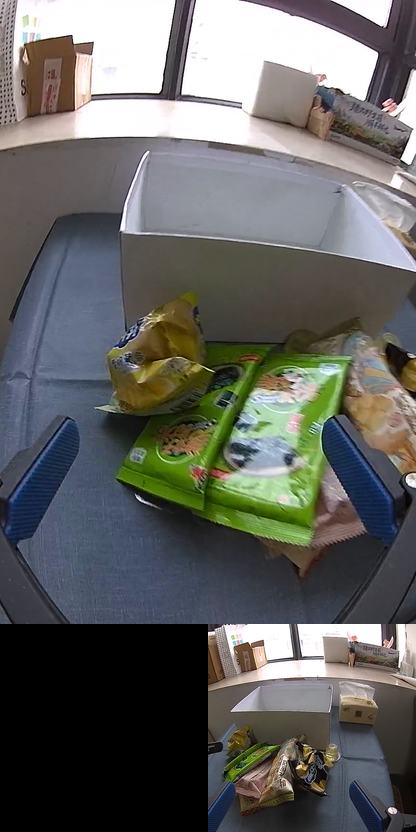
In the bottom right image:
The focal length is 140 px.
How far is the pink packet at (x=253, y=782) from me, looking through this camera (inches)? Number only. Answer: 8.7
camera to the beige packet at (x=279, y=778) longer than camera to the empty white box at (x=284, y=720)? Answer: No
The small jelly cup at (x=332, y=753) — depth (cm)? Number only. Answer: 35.1
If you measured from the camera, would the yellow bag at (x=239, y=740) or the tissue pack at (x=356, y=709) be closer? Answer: yellow bag
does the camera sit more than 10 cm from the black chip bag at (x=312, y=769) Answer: Yes
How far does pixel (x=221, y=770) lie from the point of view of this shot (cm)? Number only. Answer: 32.1
